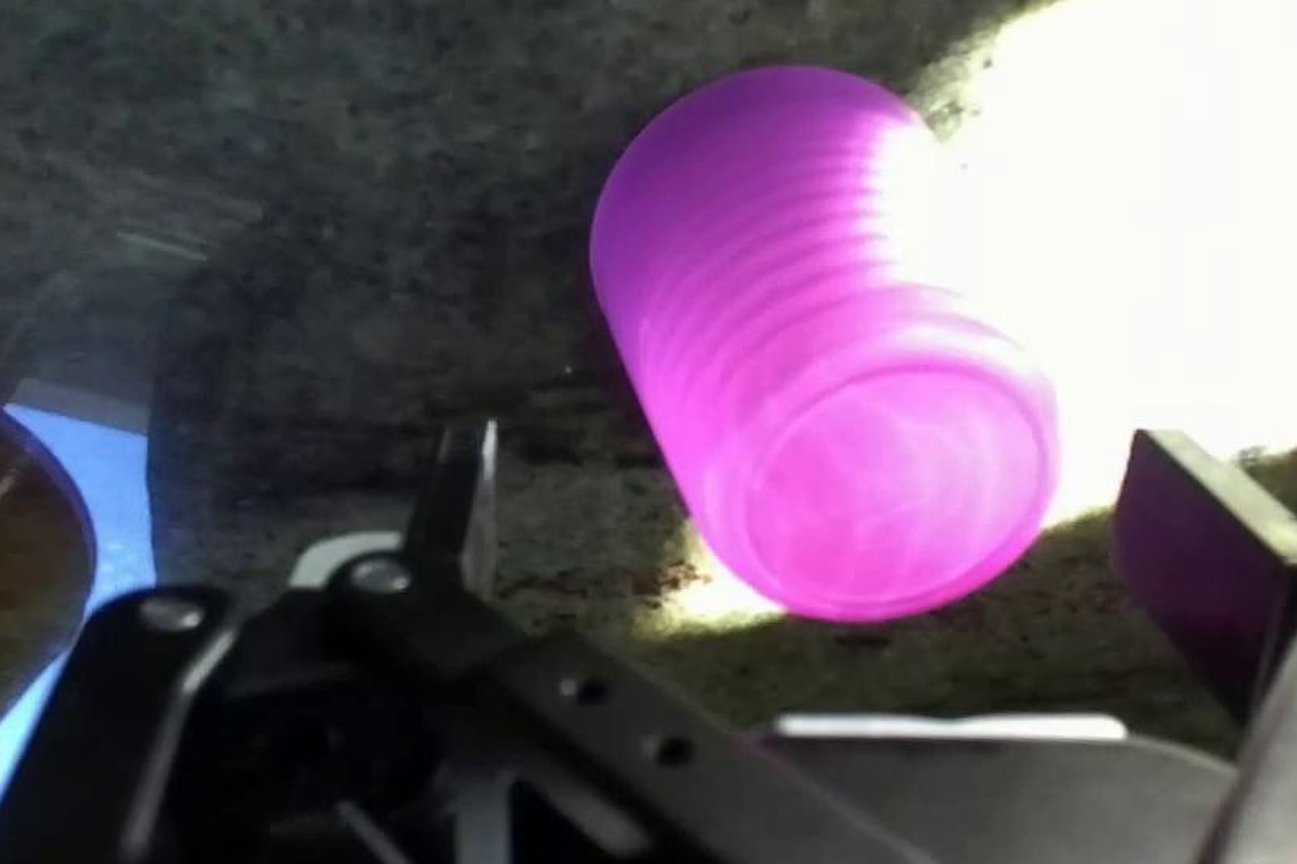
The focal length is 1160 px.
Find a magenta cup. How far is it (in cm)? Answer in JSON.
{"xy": [783, 291], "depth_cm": 17.1}
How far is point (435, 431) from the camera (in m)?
0.260
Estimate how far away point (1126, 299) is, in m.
0.257
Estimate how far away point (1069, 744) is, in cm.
9.5
